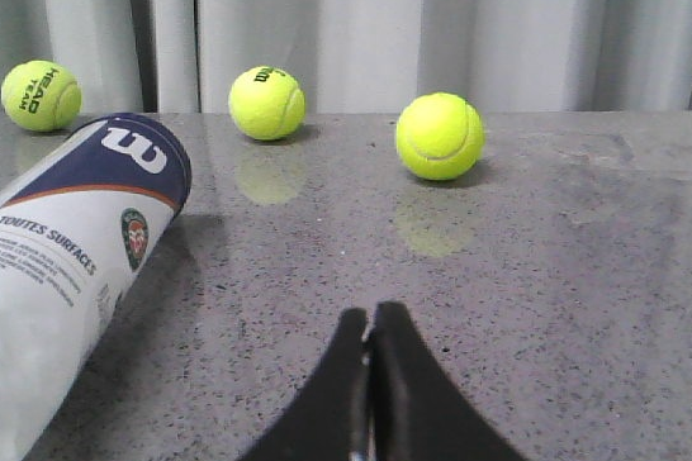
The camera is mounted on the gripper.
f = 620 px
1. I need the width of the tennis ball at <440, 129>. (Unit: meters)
0.064
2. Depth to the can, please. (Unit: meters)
0.243
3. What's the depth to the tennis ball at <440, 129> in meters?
0.445
